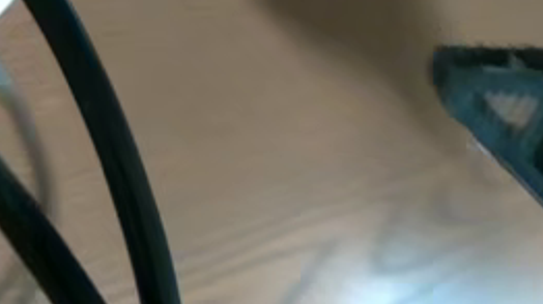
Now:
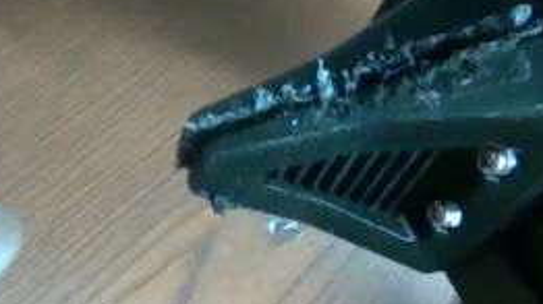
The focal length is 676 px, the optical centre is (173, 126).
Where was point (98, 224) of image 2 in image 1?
[266, 192]
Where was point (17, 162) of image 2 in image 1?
[229, 112]
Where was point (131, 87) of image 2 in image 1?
[319, 93]
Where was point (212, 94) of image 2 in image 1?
[370, 127]
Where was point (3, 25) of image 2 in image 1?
out of view
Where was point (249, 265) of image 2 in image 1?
[356, 285]
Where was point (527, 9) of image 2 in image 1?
moved
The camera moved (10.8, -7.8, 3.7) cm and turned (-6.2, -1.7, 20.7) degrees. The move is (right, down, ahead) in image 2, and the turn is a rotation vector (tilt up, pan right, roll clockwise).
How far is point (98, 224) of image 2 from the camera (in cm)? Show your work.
Same point in image 1: (266, 192)
Lens distortion: small
With the camera's turn undone = (266, 192) rotated by (6.2, 1.7, -20.7) degrees = (290, 80)
Shift in x = 290 − 98 = 192 px
Pixels from centre = 290 − 173 = 117 px
Depth = (focal length × move right − pixels from centre × move ahead) / shift = (676 × 10.8 − 117 × 3.7) / 192 = (7300.8 − 432.9) / 192 = 6867.9 / 192 = 35.8 cm
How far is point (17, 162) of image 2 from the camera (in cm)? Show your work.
Same point in image 1: (229, 112)
Lens distortion: small
With the camera's turn undone = (229, 112) rotated by (6.2, 1.7, -20.7) degrees = (228, 17)
Shift in x = 228 − 17 = 211 px
Pixels from centre = 228 − 173 = 55 px
Depth = (focal length × move right − pixels from centre × move ahead) / shift = (676 × 10.8 − 55 × 3.7) / 211 = (7300.8 − 203.5) / 211 = 7097.3 / 211 = 33.6 cm
